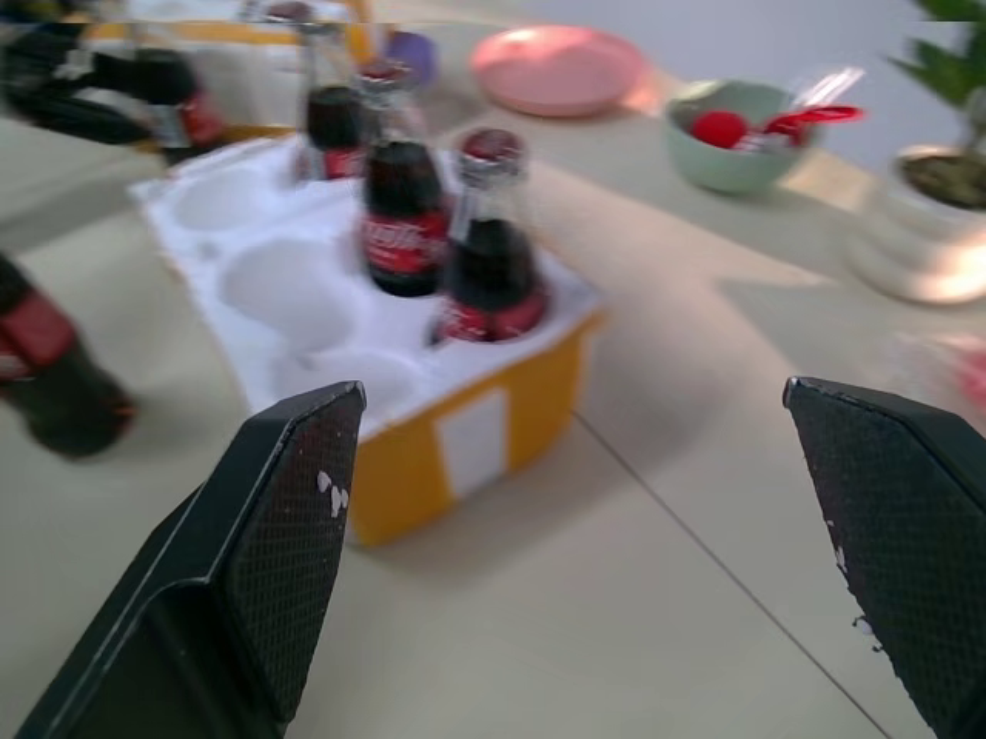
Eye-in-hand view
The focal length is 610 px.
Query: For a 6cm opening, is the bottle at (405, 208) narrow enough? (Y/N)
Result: Y
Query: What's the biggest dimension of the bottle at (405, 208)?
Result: roughly 12.1cm
